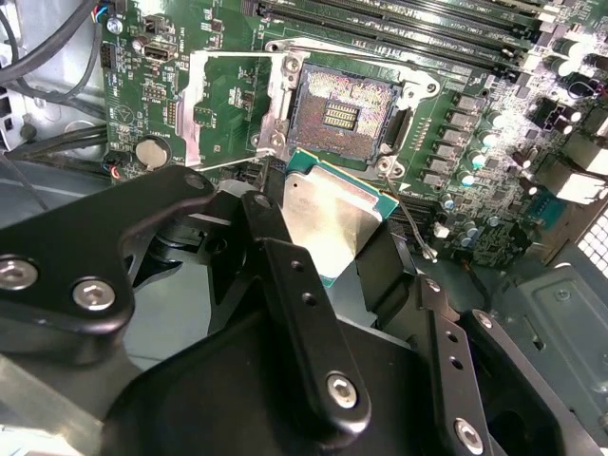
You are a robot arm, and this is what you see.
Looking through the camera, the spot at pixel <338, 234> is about 15.0 cm away.
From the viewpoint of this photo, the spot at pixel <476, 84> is 21.7 cm away.
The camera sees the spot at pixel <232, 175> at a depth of 25.2 cm.
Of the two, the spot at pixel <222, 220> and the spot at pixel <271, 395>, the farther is the spot at pixel <222, 220>.
